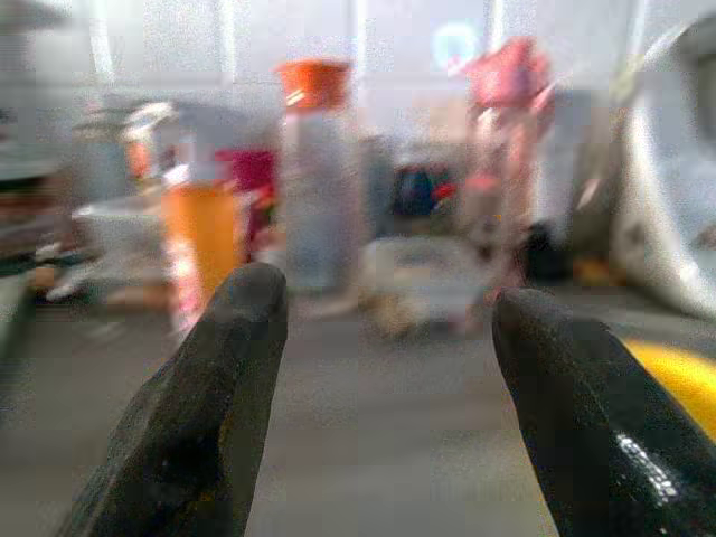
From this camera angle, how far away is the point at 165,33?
57.3cm

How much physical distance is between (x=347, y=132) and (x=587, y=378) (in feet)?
1.32

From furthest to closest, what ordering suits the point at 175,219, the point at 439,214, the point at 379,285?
1. the point at 439,214
2. the point at 379,285
3. the point at 175,219

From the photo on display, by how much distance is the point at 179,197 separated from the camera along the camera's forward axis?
315 millimetres

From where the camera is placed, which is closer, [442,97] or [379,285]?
[379,285]

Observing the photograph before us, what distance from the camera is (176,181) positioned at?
31.7cm

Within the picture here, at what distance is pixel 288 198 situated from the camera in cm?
44.1

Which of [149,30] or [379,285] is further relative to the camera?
[149,30]

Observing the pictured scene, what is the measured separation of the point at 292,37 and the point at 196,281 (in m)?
0.40

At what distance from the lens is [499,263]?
50.7 cm

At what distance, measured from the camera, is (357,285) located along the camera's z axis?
471mm

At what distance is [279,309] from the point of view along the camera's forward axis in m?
0.09

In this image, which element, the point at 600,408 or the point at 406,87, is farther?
the point at 406,87

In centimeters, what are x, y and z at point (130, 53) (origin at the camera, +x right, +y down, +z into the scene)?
(-29.8, -27.1, 57.8)

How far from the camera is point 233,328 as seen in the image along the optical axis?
71 mm

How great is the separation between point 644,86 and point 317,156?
35.9 centimetres

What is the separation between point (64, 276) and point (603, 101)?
0.69 metres

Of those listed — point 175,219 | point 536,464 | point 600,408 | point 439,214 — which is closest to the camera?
point 600,408

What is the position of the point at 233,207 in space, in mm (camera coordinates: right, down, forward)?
(-97, -42, 340)

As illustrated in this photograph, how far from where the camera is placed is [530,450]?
84mm

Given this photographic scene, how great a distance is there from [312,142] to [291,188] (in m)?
0.05

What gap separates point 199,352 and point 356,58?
600mm

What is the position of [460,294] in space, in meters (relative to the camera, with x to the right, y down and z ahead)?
(0.083, 0.026, 0.387)
